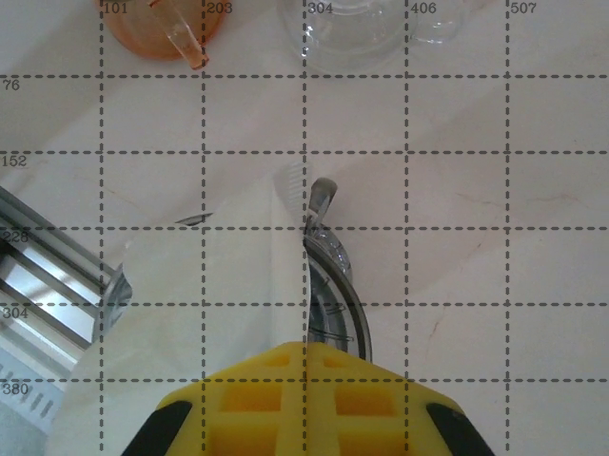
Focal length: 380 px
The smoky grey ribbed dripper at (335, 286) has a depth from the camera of 13.8cm.
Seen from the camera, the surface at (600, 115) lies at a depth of 29.0cm.
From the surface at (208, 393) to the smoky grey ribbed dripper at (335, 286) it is 7.8cm.
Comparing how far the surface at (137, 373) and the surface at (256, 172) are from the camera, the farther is the surface at (256, 172).
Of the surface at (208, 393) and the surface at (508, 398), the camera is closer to the surface at (208, 393).
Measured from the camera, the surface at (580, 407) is 29.5cm away.
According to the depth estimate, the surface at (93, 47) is 31.4cm from the camera.
